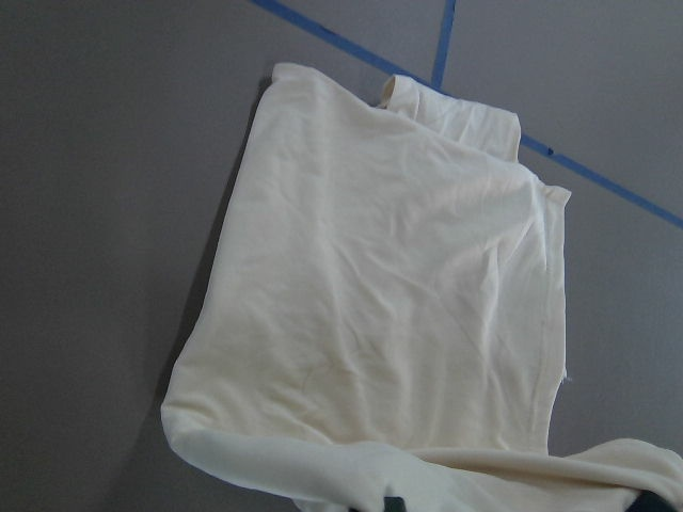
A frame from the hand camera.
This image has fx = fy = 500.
Input: Give me the range from the camera to point column 647, row 267.
Output: 47.9 cm
Input: Depth to point column 285, row 264, please.
Output: 31.6 cm
Input: What is the direct line distance between point column 211, row 272 and point column 9, row 58?
Output: 16.0 cm
Input: depth from camera for point column 211, row 272
Output: 30.0 cm
Input: Of the two, point column 572, row 212 and point column 9, row 58, which one is farther back?
Output: Point column 572, row 212
Input: camera to point column 346, row 300 distance pls
Output: 33.1 cm
